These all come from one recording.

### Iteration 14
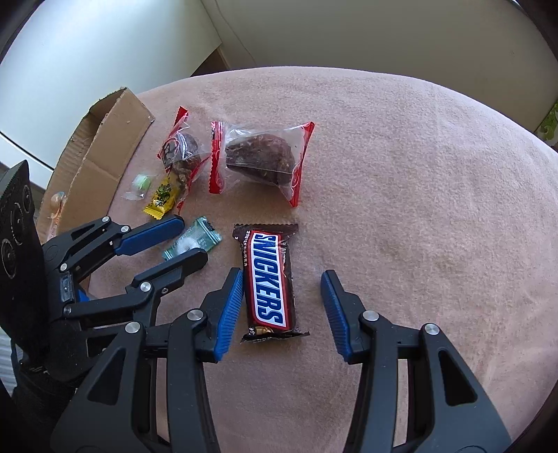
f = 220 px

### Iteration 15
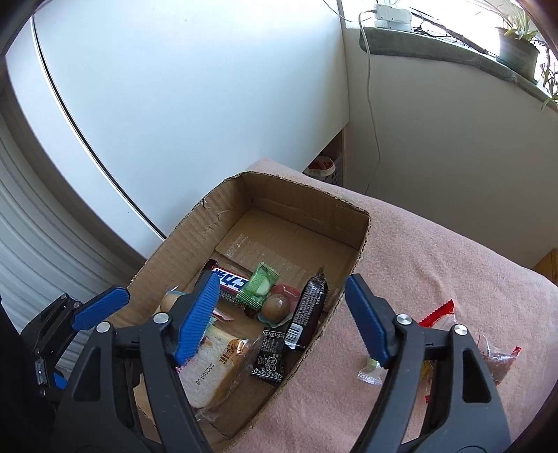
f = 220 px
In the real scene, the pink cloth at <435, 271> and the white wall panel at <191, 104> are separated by 35.0 cm, point to point.
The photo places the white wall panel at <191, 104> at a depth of 23.0 cm.
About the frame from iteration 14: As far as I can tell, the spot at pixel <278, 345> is 11.7 cm from the camera.
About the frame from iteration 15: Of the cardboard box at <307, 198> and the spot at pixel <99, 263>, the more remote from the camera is the spot at pixel <99, 263>.
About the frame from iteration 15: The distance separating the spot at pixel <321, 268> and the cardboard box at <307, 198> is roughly 7.3 cm.
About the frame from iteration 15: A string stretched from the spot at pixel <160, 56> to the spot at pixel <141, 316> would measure 29.7 cm.
